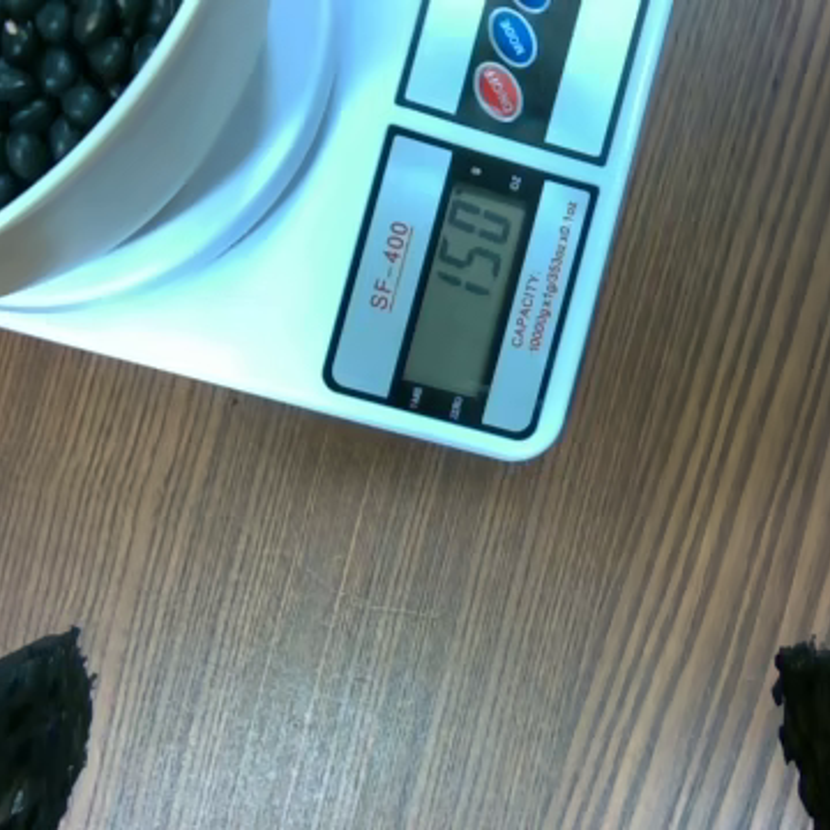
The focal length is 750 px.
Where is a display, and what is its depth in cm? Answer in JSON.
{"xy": [480, 238], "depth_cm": 18.8}
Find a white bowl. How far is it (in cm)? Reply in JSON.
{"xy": [116, 180], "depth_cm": 11.5}
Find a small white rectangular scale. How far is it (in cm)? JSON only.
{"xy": [393, 310], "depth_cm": 18.7}
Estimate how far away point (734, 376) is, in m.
0.205
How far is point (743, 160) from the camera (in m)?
0.204
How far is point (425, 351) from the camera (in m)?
0.188
